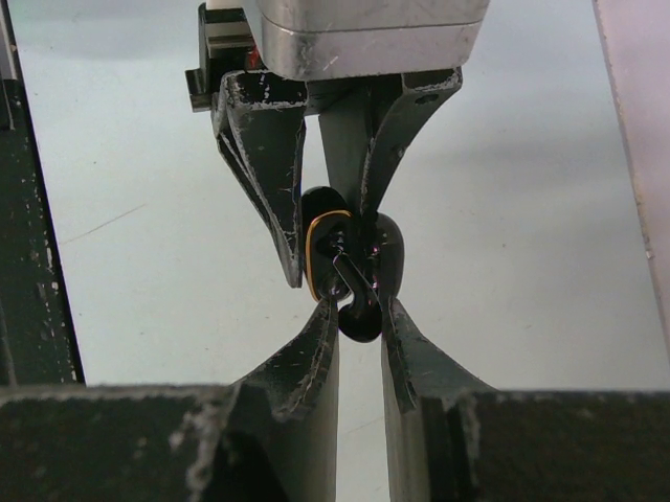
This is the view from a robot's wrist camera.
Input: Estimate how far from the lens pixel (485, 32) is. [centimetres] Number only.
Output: 55.5
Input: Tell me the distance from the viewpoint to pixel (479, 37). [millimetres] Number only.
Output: 552
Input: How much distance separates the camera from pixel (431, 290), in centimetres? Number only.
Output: 49.9
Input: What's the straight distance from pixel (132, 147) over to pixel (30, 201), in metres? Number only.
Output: 0.091
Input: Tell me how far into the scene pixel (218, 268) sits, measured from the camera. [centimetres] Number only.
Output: 42.9
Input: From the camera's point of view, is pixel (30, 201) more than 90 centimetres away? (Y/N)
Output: N
